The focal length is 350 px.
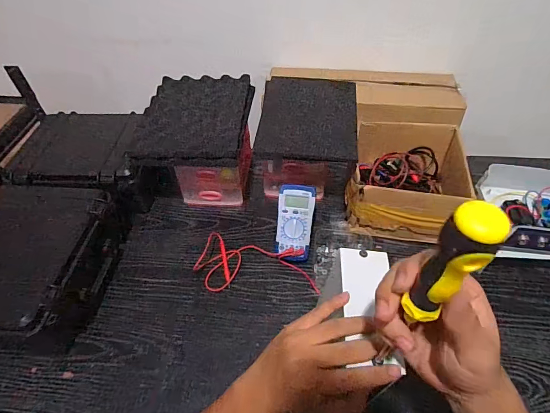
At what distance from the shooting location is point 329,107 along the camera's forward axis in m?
0.727

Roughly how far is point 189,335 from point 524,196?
2.160 ft

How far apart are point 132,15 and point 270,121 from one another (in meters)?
0.612

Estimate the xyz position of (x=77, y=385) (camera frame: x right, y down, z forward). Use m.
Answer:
(-0.312, 0.281, 0.555)

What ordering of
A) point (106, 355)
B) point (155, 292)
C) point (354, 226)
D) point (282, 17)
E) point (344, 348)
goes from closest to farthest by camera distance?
point (344, 348) < point (106, 355) < point (155, 292) < point (354, 226) < point (282, 17)

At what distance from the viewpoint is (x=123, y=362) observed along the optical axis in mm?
574

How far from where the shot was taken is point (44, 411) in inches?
21.14

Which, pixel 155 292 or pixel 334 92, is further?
pixel 334 92

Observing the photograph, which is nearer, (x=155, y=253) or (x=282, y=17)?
(x=155, y=253)

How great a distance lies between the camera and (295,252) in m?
0.657

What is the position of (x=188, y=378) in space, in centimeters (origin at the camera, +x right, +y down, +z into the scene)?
(-13.8, 27.3, 55.8)

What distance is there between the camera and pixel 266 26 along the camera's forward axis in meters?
1.033

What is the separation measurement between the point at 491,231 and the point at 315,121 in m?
0.578

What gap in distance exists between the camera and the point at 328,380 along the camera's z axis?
1.100 feet

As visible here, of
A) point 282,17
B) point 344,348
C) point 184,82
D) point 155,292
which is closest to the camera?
point 344,348

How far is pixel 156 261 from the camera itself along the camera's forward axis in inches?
26.76

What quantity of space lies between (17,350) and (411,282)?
24.54 inches

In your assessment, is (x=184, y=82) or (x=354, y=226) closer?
(x=354, y=226)

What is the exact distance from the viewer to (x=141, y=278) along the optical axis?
2.149 ft

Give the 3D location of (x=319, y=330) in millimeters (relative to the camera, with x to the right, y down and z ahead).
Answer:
(45, 126, 357)

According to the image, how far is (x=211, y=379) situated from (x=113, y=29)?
0.967m

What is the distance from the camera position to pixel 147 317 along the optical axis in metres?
0.611

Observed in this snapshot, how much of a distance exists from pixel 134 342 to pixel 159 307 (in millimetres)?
66
